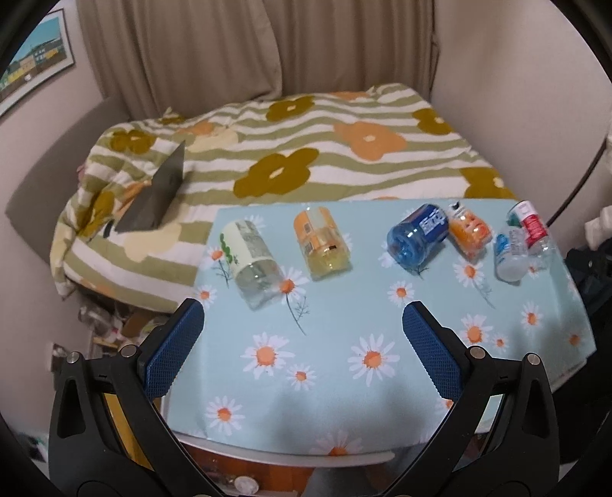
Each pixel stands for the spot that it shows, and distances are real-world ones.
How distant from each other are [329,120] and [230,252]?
806 mm

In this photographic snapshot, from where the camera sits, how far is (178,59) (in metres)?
1.002

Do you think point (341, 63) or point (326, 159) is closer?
point (326, 159)

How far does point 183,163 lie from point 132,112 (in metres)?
0.929

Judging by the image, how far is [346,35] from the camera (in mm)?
1005

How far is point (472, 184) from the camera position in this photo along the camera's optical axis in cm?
52.8

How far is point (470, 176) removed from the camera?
1.812ft

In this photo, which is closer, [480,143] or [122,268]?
[122,268]

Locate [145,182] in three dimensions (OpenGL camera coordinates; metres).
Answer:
(-0.712, 0.233, -0.864)

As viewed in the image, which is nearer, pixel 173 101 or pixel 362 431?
pixel 362 431

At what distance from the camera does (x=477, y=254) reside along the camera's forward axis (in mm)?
319

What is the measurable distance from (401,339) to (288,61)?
4.771ft

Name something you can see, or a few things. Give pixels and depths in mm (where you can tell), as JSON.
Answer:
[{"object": "daisy-print tablecloth", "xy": [344, 382], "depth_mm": 237}, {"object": "orange cup", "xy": [469, 231], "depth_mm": 292}, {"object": "red-label cup", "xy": [534, 229]}, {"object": "striped floral quilt", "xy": [306, 153], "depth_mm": 787}, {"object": "blue cup", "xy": [417, 237], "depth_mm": 284}, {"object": "yellow cup", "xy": [323, 243], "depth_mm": 294}]

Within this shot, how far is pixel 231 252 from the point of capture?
30.0 cm

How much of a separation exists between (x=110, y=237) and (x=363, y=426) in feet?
3.119

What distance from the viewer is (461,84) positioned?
84.1 cm

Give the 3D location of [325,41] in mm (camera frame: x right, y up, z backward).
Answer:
(123, 1132, -1036)

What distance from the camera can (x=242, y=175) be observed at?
803mm
